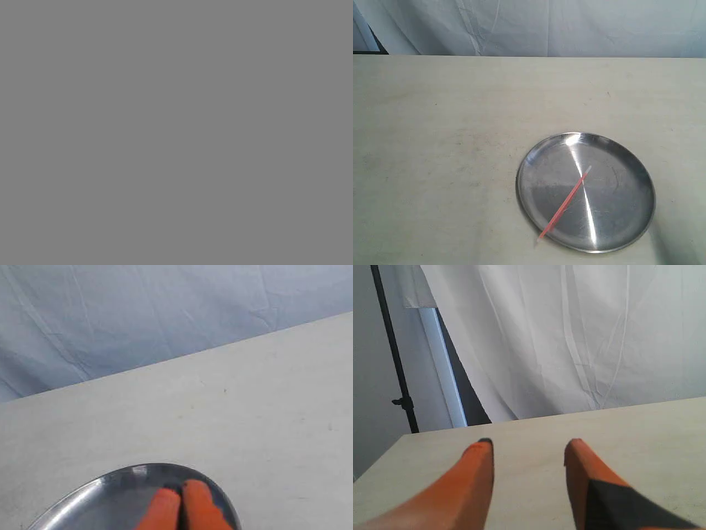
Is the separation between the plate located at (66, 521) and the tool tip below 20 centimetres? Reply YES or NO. NO
